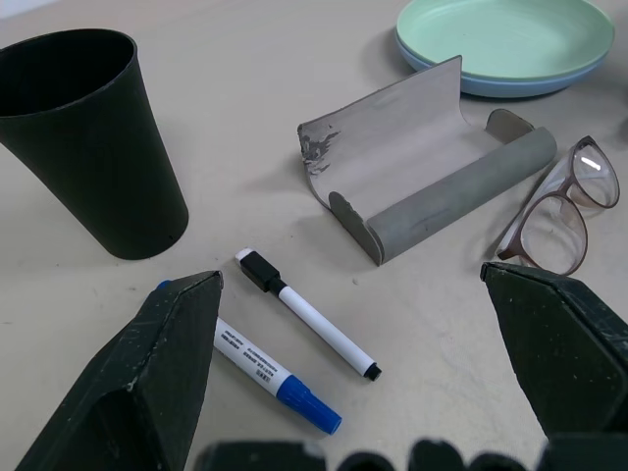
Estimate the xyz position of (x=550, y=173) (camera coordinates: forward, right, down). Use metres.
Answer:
(0.255, 0.157, -0.044)

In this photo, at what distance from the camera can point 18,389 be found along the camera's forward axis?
195 millimetres

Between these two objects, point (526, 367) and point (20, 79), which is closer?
point (526, 367)

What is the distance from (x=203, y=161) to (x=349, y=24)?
0.26 metres

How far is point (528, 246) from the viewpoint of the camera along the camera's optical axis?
0.23 meters

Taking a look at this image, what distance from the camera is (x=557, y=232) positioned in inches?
9.44

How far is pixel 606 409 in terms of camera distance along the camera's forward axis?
0.06 m

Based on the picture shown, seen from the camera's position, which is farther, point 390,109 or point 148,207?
point 390,109

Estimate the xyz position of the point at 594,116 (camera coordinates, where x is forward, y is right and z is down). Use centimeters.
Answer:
(31.3, 22.8, -10.0)

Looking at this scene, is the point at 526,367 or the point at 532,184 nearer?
the point at 526,367

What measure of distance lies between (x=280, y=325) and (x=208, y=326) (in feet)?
0.39

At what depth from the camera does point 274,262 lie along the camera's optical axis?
0.24m

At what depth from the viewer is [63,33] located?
197mm

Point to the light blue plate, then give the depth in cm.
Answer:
[519, 87], 31.1 cm

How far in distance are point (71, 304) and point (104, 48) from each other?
144mm

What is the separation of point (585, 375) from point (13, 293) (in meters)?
0.28

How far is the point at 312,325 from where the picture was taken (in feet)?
0.67

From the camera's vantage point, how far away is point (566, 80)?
30.8cm
